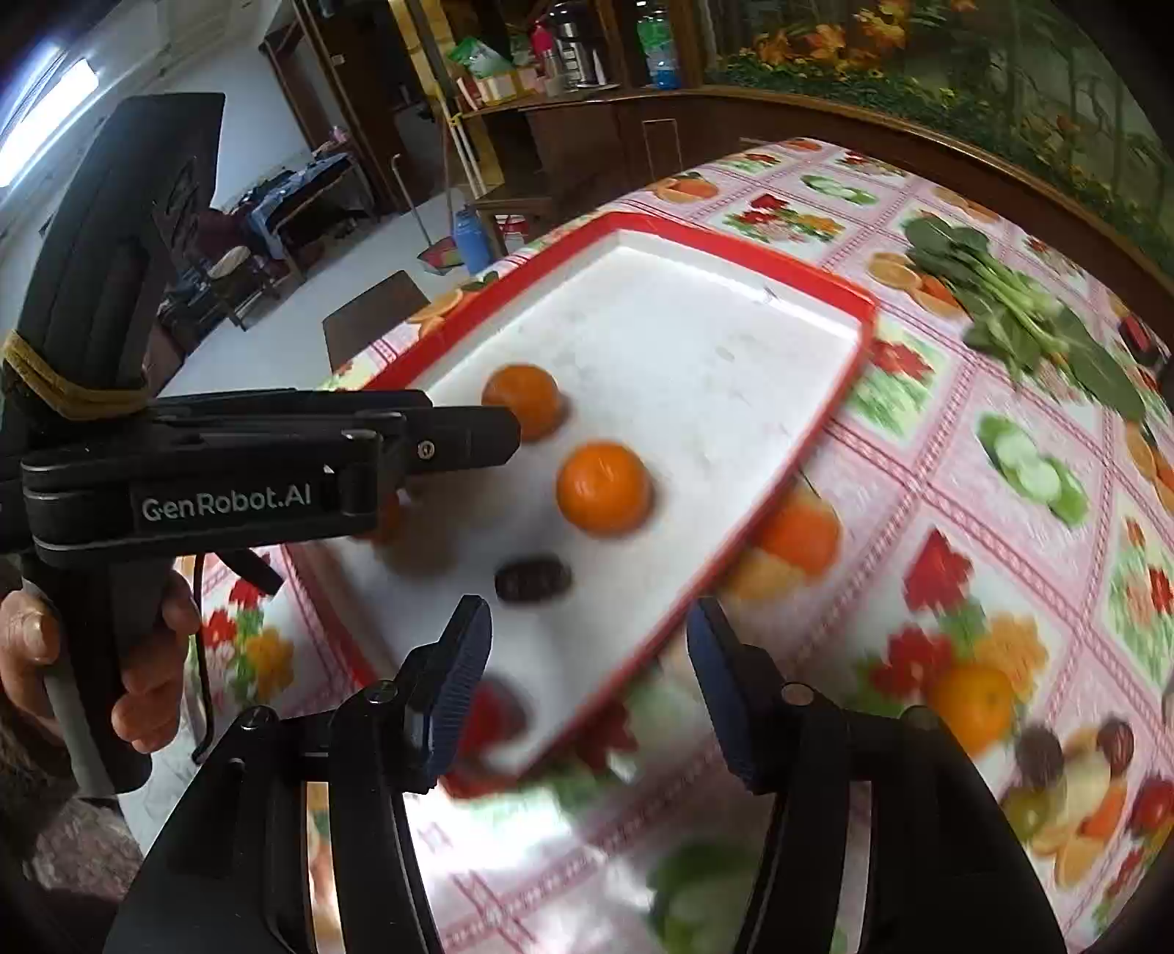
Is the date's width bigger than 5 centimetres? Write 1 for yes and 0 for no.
0
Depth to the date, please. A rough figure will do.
16 centimetres
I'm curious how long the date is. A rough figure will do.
3 centimetres
